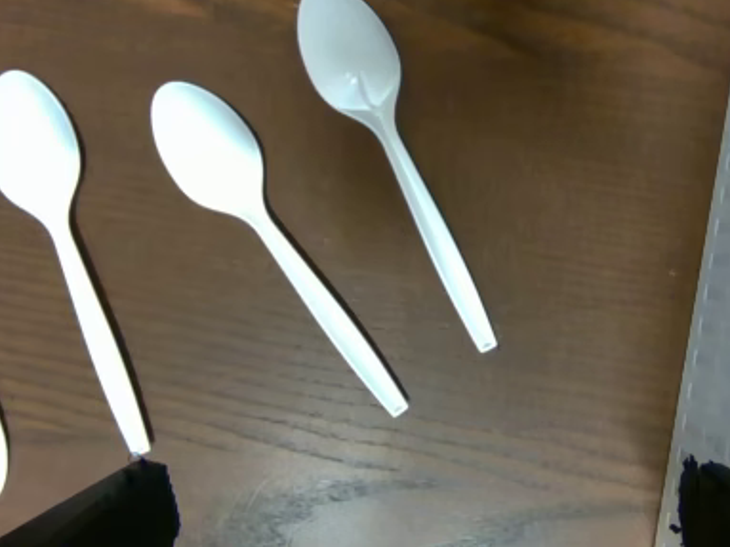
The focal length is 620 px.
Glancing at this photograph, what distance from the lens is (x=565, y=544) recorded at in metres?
0.257

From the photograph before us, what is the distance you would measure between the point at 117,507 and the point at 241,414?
185 millimetres

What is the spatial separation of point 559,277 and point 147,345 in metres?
0.175

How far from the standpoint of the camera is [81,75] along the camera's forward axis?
26.8 centimetres

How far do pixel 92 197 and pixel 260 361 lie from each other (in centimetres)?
9.8

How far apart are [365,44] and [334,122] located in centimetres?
3.5

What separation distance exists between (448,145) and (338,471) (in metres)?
0.145

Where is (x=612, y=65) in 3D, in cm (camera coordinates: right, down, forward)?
(10.4, -8.8, 25.2)

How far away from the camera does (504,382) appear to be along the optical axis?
0.845ft

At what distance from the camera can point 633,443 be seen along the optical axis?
254mm

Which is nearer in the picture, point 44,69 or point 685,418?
point 685,418

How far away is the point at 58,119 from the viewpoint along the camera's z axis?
26.9 cm

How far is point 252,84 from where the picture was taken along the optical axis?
263 millimetres

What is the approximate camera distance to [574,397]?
0.838 feet

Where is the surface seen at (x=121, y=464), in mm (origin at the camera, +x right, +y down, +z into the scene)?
(-102, 81, 270)

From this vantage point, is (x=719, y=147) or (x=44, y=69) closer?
(x=719, y=147)

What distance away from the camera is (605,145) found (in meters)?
0.253

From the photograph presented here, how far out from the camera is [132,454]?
0.884 ft

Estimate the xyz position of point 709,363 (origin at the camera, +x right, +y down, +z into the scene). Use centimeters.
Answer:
(13.2, 3.4, 22.5)

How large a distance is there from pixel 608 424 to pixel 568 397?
0.068 ft
